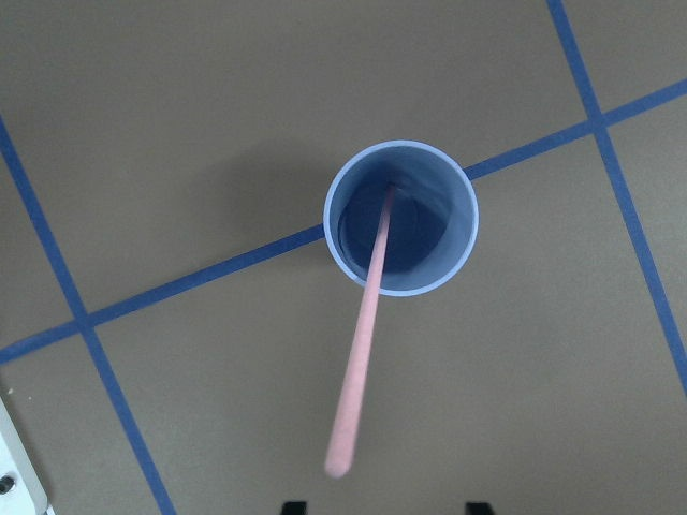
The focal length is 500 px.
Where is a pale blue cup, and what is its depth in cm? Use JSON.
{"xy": [435, 217], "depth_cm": 31.9}
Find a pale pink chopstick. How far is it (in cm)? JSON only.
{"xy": [345, 431], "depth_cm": 16.2}
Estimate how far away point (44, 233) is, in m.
0.353
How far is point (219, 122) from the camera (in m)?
0.349
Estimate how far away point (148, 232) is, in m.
0.353
